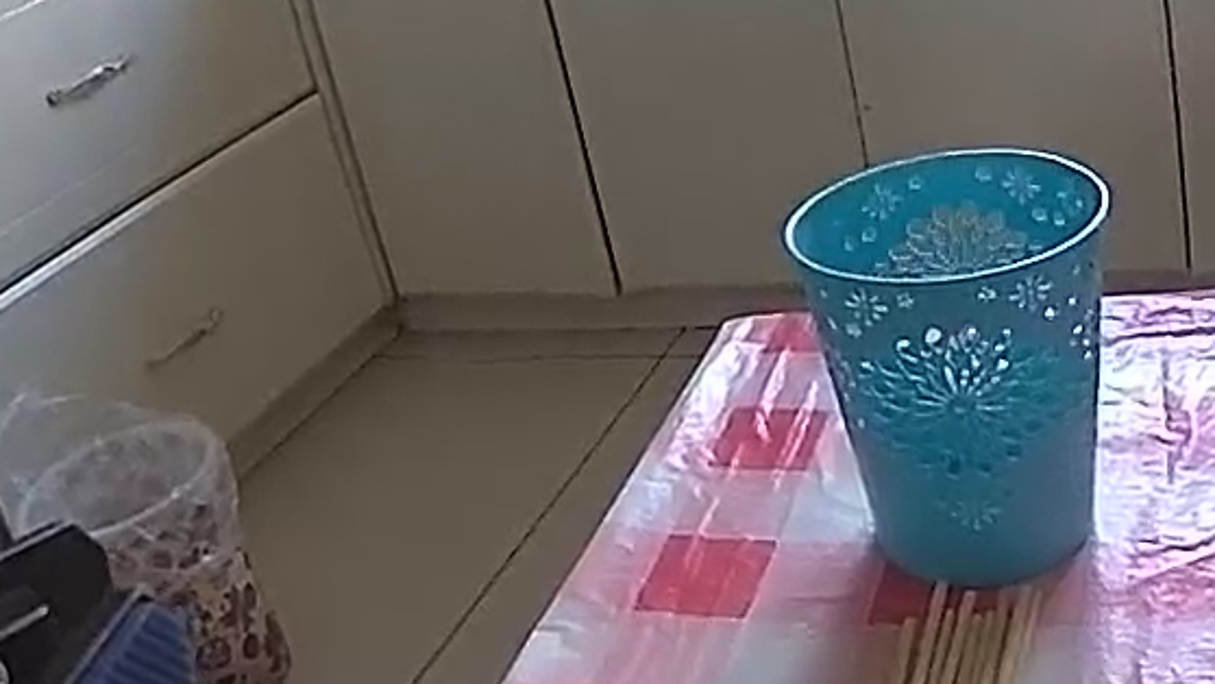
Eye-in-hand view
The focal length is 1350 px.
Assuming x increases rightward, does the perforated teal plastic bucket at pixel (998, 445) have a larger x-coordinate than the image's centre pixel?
yes

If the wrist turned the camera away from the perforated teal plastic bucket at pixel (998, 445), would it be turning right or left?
left

